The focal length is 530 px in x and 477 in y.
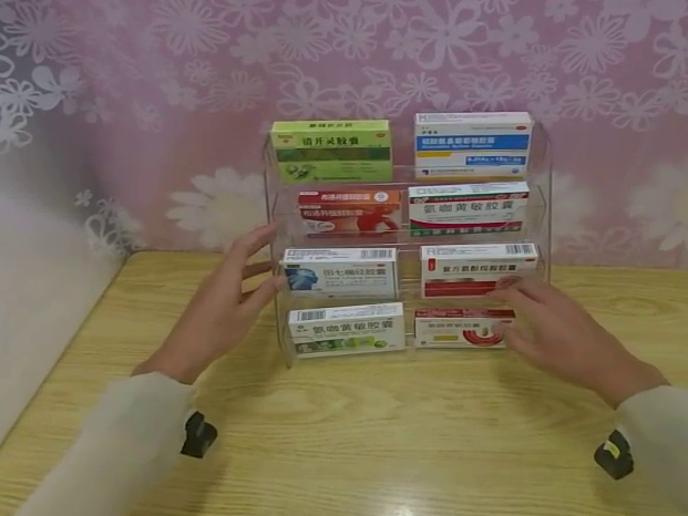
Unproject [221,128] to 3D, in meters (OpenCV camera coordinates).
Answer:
(-0.140, -0.168, 0.633)

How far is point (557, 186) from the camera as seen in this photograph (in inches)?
25.23

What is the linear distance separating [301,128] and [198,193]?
0.243 metres

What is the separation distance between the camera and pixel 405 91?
55.2 cm

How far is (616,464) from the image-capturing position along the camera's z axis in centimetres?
46.7

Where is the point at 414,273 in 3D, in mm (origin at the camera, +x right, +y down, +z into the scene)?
(91, 21, 686)

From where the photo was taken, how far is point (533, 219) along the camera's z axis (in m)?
0.618

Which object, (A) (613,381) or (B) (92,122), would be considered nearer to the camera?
(A) (613,381)

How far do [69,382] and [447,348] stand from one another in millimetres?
445

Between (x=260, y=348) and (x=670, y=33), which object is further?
(x=260, y=348)

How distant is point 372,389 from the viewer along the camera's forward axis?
64.7cm

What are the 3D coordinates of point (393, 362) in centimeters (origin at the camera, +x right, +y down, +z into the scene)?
(6.2, 14.0, 66.2)

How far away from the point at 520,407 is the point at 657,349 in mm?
203

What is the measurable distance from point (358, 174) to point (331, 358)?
0.843ft

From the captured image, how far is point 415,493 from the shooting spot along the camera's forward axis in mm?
556

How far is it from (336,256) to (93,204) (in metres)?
0.359

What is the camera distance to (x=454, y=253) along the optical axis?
0.581 meters

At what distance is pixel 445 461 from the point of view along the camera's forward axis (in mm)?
573

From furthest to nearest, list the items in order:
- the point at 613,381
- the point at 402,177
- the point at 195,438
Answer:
the point at 402,177
the point at 195,438
the point at 613,381

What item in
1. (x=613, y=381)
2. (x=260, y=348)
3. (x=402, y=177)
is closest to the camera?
(x=613, y=381)

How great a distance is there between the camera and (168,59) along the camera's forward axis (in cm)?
54.5

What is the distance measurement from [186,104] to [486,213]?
0.354m
